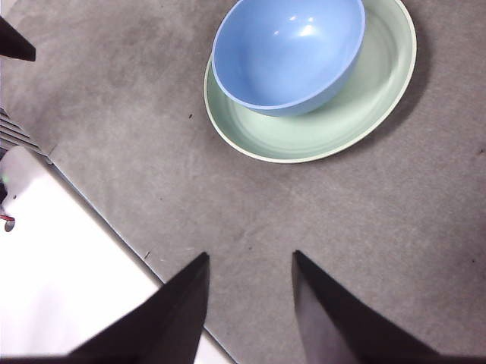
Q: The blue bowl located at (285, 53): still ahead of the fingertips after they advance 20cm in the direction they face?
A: Yes.
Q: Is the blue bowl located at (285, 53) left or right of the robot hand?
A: Right.
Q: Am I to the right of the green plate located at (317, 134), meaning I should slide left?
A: No.
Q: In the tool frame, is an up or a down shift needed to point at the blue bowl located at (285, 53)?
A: Up.
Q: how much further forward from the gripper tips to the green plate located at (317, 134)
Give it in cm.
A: 20.7cm.
